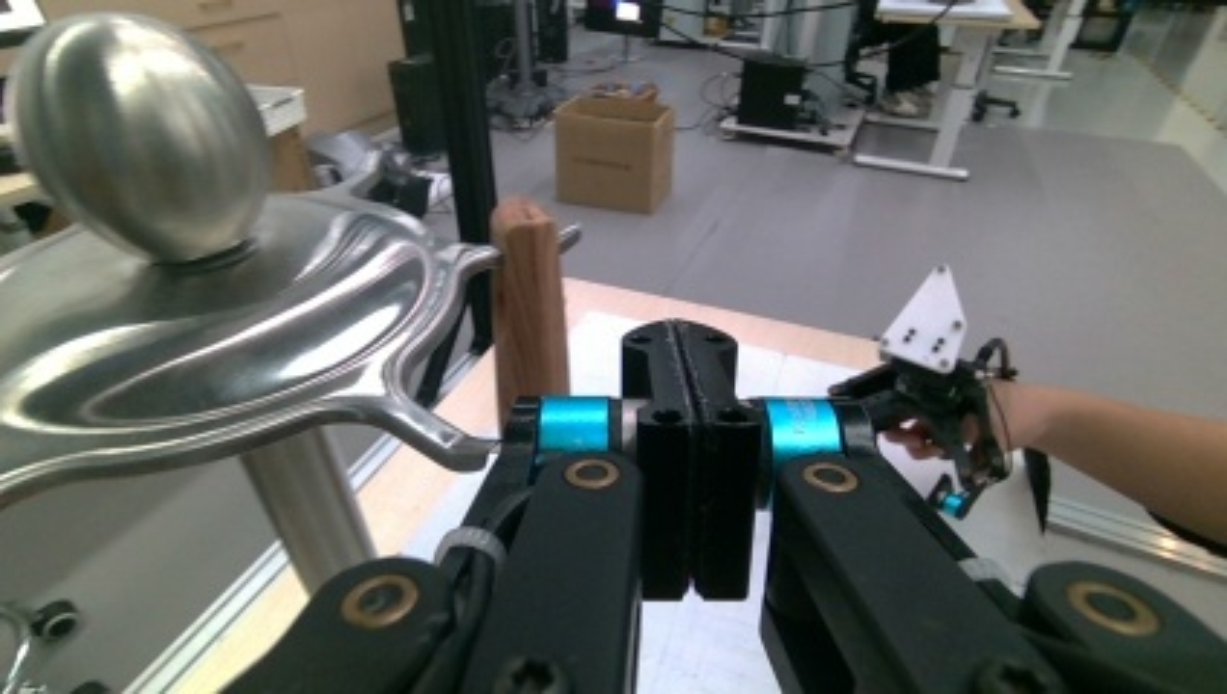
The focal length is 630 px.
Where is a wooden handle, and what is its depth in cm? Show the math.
Position in the image: (531, 319)
Edges: (495, 311), (562, 307)
Apparent size = sqrt((562 - 495)**2 + (311 - 307)**2) = 67 px
Real size ~ 1.5 cm
Distance from the camera = focal length * real size / apparent size = 630 * 1.5 / 67 = 14.1 cm
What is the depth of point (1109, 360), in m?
1.755
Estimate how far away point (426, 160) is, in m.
2.907
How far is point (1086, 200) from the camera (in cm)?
263.9
